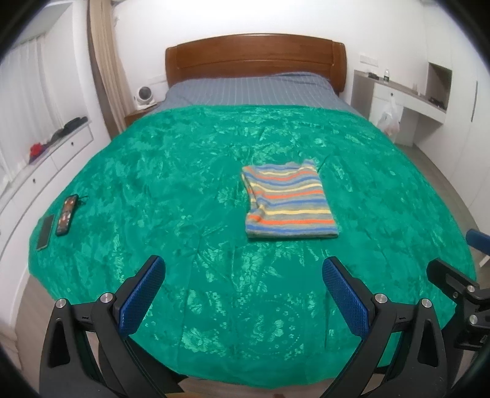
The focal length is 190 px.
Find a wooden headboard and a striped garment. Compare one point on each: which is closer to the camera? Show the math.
Wooden headboard: pixel (254, 58), depth ≈ 135.5 cm
Striped garment: pixel (288, 200), depth ≈ 40.2 cm
Depths: 40.2 < 135.5
Closer: striped garment
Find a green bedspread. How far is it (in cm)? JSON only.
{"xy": [183, 190], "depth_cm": 46.4}
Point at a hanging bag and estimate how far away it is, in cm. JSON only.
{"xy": [389, 121], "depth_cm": 118.6}
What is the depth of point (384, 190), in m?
0.424
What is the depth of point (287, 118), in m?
0.820
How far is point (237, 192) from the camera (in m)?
0.445
